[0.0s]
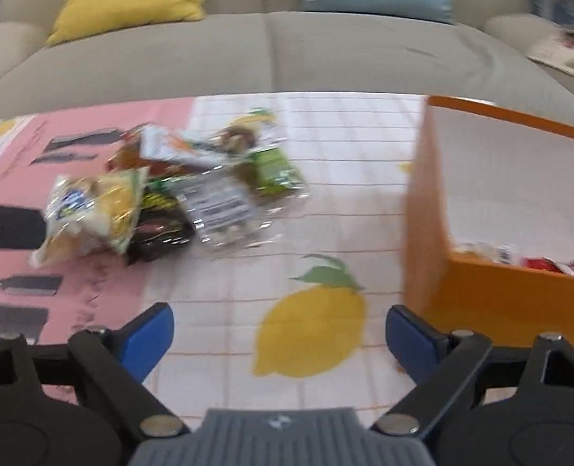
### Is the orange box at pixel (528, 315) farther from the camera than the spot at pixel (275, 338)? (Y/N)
N

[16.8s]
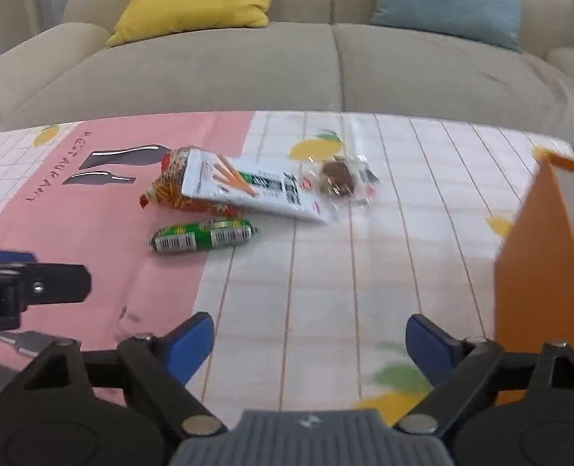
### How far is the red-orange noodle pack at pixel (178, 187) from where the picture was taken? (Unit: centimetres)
31.2cm

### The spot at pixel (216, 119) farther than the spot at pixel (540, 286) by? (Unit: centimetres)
31.3cm

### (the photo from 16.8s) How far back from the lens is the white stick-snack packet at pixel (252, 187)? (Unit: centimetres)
31.9cm

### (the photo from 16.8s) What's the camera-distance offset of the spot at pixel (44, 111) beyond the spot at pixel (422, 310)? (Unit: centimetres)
32.3cm

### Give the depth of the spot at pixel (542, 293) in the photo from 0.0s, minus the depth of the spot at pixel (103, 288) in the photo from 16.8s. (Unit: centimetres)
-9.2cm

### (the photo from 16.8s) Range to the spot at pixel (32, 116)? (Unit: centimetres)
57.4cm

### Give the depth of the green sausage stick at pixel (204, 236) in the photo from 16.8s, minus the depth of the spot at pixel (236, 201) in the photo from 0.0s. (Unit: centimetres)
-7.7cm

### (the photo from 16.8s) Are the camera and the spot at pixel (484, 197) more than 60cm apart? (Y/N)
N

